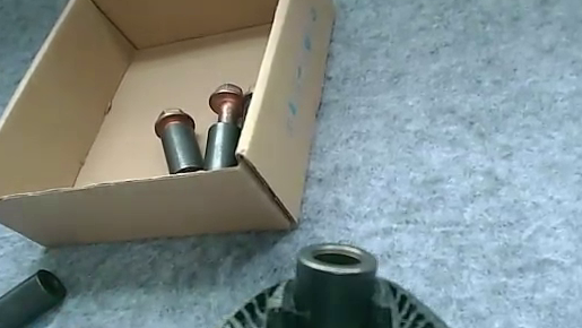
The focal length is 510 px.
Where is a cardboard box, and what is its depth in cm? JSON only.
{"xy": [140, 43], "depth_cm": 34.2}
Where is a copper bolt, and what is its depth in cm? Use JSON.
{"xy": [226, 100], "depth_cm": 26.7}
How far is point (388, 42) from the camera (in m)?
0.28
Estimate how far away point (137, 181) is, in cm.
20.5
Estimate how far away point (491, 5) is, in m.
0.27
